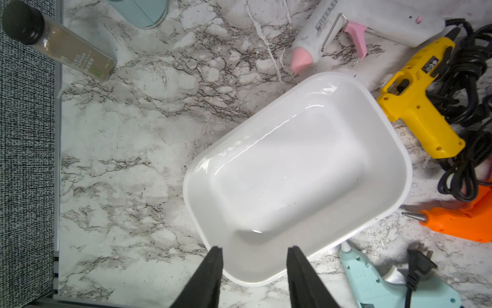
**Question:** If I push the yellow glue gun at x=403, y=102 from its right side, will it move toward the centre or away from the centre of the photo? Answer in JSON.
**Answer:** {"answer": "toward the centre"}

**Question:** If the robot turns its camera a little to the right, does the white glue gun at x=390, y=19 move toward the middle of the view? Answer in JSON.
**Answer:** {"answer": "yes"}

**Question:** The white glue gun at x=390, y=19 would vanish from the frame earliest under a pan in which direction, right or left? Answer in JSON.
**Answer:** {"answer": "left"}

